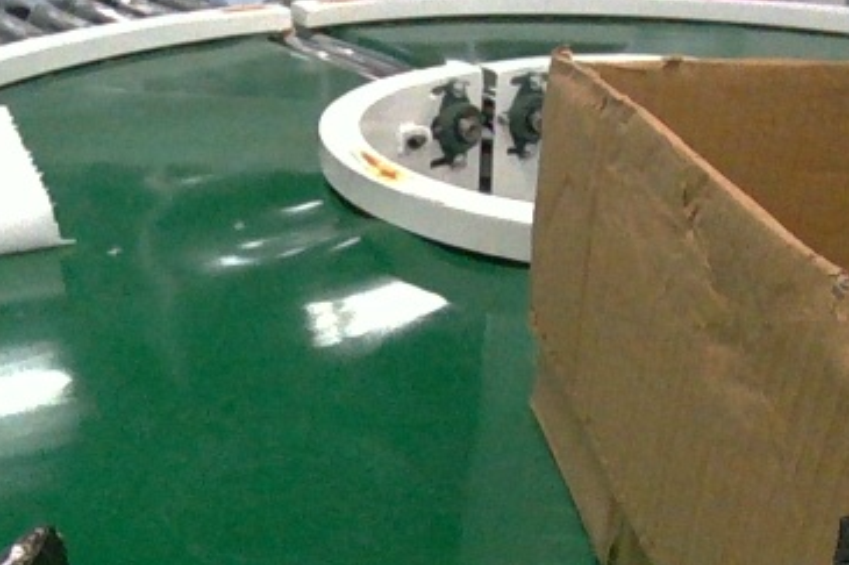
What's the left-right separation from the fingertips to the cardboard box at (x=747, y=384)? [millimetres] Use a full sentence. The left-right offset of the cardboard box at (x=747, y=384) with respect to the end effector is 93 mm right.
Along the approach vector, what's the offset from the TCP to the cardboard box at (x=747, y=384)? [millimetres] Use a full sentence. In the pointing direction, the distance still to close between the jaws and the cardboard box at (x=747, y=384) is 145 mm.
